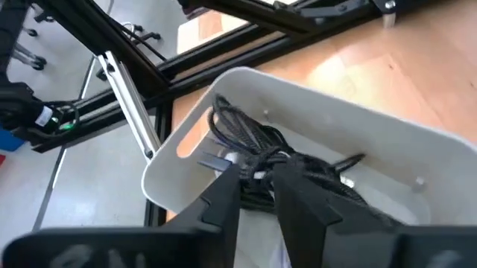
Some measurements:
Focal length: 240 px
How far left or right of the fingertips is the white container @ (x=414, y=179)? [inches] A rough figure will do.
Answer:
right by 5 inches
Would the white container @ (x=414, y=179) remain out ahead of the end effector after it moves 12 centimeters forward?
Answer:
no
